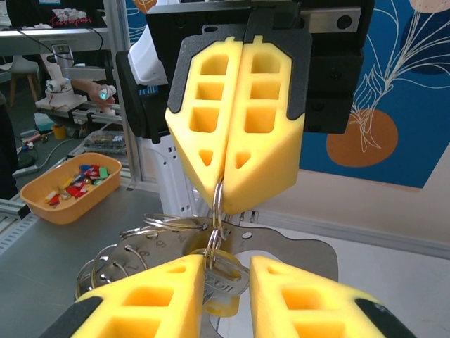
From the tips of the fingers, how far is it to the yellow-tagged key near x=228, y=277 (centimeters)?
0.6 cm.
